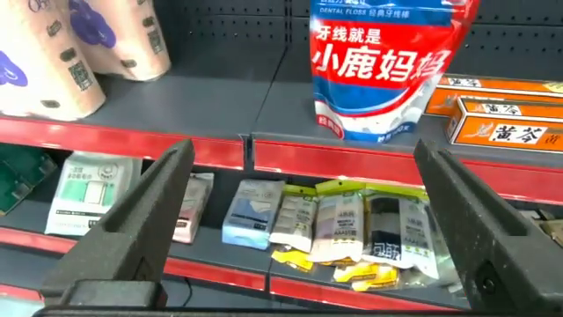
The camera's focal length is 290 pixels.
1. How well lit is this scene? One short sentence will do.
The scene is brightly lit, with the pale packages at the upper left looking a bit washed out.
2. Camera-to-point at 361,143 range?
33.6 centimeters
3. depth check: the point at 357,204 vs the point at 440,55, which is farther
the point at 357,204
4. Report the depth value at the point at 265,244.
67.4 centimeters
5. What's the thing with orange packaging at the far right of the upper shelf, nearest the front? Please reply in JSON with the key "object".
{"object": "toothpaste box"}
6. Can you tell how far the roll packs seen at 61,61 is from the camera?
36.6 centimeters
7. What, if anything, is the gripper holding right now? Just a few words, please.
Nothing, it's empty
